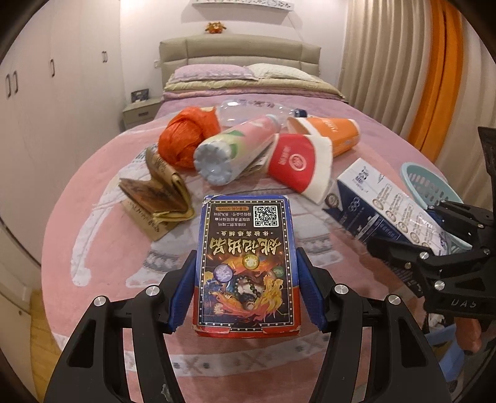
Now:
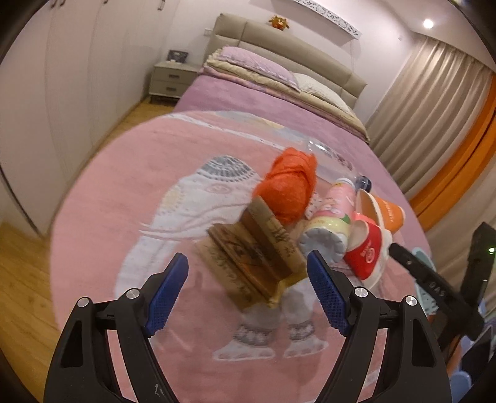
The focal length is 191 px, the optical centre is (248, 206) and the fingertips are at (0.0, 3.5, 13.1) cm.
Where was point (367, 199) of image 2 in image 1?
[295, 122]
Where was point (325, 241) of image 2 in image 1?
[212, 158]
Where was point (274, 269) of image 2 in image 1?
[178, 200]
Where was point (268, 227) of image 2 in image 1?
[160, 168]
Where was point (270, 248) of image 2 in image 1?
[168, 184]
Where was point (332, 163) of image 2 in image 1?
[250, 110]
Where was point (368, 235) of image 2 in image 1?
[278, 141]
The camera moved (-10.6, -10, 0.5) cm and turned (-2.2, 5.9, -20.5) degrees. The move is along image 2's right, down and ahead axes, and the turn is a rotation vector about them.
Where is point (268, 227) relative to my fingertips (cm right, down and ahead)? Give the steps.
In image 1: (160, 168)
Lens distortion: too large to triangulate
Depth ≈ 15.5 cm
Right of the camera = (x − centre x) × depth / focal length = (268 − 248) × 15.5 / 191 = 1.6 cm
Down from the camera = (y − centre y) × depth / focal length = (227 − 206) × 15.5 / 191 = 1.7 cm
From the fingertips = (right, down, depth) − fingertips = (1.6, 1.7, 15.5) − (0.0, 3.5, 13.1) = (1.6, -1.8, 2.4) cm
Would the fingertips close on that exact spot? no
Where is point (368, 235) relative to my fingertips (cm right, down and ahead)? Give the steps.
In image 1: (278, 141)
Lens distortion: too large to triangulate
Depth ≈ 19.5 cm
Right of the camera ≈ 14.3 cm
Down from the camera ≈ 3.5 cm
From the fingertips = (right, down, depth) − fingertips = (14.3, 3.5, 19.5) − (0.0, 3.5, 13.1) = (14.3, 0.0, 6.4) cm
Would the fingertips close on that exact spot? no
